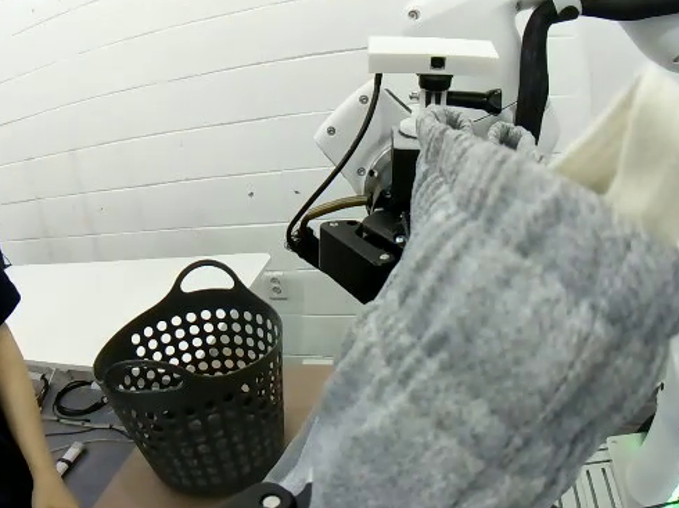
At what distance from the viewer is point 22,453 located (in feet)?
1.729

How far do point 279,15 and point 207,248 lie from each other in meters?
0.892

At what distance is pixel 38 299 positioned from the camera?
4.002ft

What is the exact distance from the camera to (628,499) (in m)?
0.627

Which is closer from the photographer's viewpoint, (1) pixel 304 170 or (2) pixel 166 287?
(2) pixel 166 287

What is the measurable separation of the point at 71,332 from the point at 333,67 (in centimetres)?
114.9

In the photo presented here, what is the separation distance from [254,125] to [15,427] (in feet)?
4.413

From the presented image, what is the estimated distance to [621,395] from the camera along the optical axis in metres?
0.062

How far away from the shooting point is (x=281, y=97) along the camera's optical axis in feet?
5.396

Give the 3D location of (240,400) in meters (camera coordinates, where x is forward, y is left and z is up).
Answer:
(0.543, 0.110, -0.167)

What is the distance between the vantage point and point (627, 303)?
5.9 centimetres

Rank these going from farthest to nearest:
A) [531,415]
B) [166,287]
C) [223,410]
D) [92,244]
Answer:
1. [92,244]
2. [166,287]
3. [223,410]
4. [531,415]

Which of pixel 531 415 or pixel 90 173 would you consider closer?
pixel 531 415

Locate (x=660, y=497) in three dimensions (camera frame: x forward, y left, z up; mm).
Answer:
(580, -488, -359)

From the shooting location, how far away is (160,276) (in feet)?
4.237

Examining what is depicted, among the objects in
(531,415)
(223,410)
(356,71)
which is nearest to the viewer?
(531,415)

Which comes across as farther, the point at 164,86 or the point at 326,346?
the point at 326,346

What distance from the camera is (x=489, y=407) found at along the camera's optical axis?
68mm

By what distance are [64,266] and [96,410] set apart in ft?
2.553

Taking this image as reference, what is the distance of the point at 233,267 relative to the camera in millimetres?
1309

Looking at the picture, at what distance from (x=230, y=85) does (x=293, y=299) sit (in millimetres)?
887

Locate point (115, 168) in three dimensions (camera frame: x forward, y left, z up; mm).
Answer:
(1805, 869, 339)

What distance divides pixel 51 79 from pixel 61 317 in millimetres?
1178
